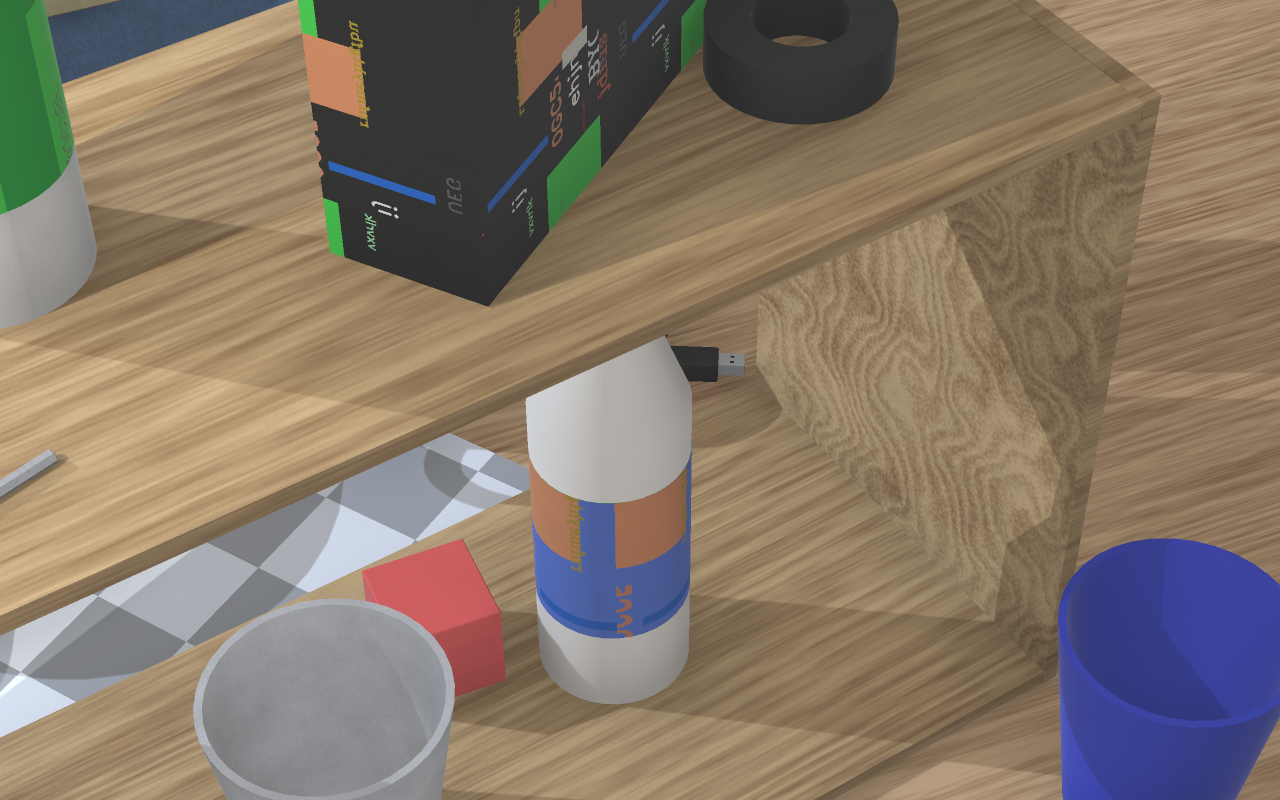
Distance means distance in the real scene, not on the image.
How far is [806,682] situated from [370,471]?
0.721 ft

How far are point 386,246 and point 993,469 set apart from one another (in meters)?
0.319

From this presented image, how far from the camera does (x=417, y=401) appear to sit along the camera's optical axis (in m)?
0.661

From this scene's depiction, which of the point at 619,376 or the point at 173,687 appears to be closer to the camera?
the point at 619,376

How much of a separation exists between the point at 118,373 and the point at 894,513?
424mm

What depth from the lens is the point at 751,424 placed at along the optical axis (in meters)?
1.051

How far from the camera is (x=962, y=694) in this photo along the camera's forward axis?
94.3 centimetres

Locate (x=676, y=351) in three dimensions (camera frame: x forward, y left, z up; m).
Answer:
(1.079, -0.016, 0.022)

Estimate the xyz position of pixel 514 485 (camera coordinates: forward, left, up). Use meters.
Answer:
(1.035, 0.054, -0.037)

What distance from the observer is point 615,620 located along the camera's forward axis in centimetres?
90.5

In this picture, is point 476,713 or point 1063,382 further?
point 476,713

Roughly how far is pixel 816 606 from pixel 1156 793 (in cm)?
17.5

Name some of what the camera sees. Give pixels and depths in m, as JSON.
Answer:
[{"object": "cube", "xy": [446, 609], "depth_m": 0.921}]

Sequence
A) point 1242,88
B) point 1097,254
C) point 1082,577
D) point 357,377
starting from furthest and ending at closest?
point 1242,88, point 1082,577, point 1097,254, point 357,377

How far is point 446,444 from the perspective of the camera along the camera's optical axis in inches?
41.45

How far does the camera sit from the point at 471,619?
91.8 centimetres

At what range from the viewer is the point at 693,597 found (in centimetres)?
98.0

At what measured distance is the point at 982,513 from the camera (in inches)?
37.13
